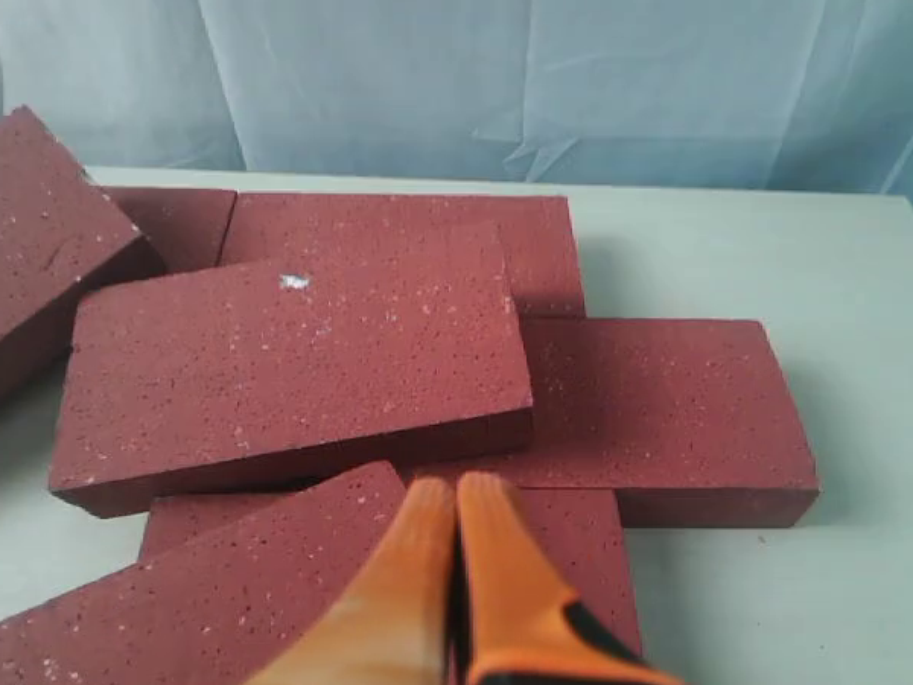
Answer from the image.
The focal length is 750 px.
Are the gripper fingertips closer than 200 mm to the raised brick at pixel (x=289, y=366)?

nope

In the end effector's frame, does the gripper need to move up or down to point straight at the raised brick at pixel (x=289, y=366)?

down

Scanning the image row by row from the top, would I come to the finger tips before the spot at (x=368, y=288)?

nope

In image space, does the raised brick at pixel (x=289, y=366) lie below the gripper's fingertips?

nope

